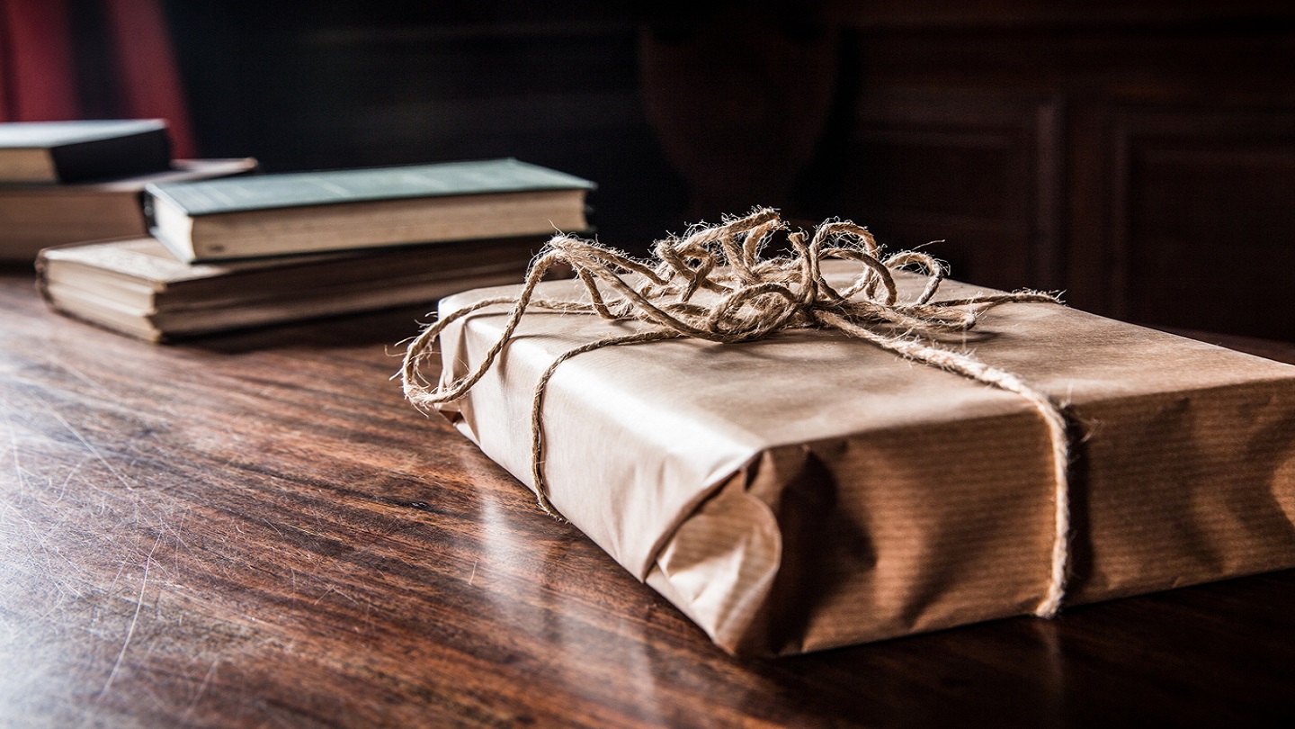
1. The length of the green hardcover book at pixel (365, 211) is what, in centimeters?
approximately 20.0 centimeters
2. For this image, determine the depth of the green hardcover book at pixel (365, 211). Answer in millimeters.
approximately 801 millimeters
